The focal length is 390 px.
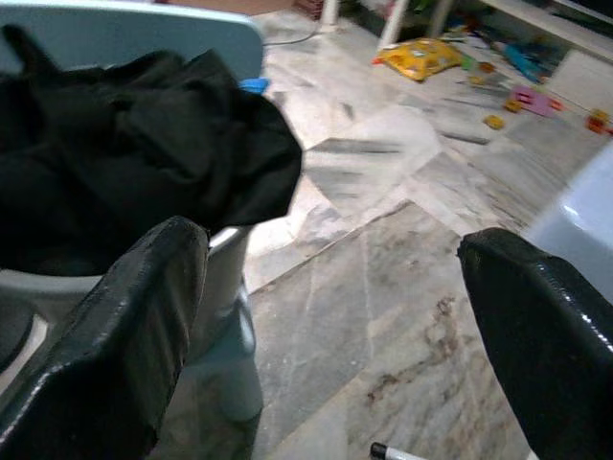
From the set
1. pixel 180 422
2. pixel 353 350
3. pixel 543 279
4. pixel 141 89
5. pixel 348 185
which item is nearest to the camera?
pixel 543 279

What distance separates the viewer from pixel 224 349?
0.576 m

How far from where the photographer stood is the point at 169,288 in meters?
0.073

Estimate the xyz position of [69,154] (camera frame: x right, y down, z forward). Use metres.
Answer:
(-0.181, -0.054, 0.293)

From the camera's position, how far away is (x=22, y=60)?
0.381m

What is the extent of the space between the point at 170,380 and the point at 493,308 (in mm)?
70

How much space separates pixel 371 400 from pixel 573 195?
709 mm

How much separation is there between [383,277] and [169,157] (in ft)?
2.580

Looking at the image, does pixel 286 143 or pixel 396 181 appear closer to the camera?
pixel 286 143

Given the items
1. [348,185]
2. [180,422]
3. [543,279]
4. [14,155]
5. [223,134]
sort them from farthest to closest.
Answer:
[348,185] > [180,422] > [223,134] > [14,155] > [543,279]

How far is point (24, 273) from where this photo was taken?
0.262m

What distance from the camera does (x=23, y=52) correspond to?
37.3cm

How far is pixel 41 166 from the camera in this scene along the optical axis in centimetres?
28.1

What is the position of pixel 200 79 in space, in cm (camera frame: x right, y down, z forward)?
(-9.9, -13.7, 36.0)

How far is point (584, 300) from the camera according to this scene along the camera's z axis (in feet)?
0.209

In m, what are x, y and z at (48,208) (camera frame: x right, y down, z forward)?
(-0.183, -0.012, 0.272)

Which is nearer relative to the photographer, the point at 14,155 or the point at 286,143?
the point at 14,155

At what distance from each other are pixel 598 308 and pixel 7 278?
315 millimetres

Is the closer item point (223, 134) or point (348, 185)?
point (223, 134)

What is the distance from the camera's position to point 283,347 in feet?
2.806

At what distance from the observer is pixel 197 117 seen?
347 millimetres

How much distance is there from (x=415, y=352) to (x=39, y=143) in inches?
32.91

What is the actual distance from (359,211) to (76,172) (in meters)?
0.918
